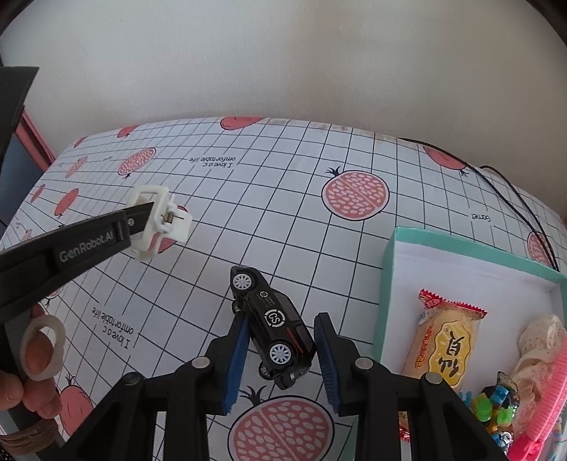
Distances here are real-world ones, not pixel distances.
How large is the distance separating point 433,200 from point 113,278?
0.334 meters

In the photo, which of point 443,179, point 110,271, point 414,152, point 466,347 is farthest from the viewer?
point 414,152

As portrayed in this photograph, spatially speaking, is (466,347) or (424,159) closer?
(466,347)

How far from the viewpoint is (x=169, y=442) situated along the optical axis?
0.034m

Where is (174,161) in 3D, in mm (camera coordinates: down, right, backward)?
(-96, -146, -289)

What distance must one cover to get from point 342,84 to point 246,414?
40.5 centimetres

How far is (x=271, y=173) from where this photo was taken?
24.6cm

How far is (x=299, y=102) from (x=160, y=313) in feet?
1.186

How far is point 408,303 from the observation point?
14.8 cm

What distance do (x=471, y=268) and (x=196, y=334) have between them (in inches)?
9.02

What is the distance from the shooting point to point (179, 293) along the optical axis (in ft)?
0.574

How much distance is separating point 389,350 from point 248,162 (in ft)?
0.762

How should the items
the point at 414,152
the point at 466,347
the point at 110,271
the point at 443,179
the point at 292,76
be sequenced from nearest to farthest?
the point at 466,347 → the point at 110,271 → the point at 443,179 → the point at 414,152 → the point at 292,76

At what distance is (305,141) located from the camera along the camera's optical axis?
0.277 m

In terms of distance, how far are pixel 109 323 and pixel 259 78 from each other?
1.316 feet

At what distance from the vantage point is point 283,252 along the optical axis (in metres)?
0.189

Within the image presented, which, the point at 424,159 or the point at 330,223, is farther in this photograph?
the point at 424,159

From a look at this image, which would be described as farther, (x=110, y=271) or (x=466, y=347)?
(x=110, y=271)

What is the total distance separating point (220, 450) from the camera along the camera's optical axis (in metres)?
0.101

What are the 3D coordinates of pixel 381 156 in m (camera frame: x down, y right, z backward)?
(-0.088, 0.113, -0.251)

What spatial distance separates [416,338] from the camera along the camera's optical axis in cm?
12.5

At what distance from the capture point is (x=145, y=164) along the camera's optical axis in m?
0.300

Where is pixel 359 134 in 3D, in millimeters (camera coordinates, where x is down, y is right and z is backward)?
(-124, 97, -276)
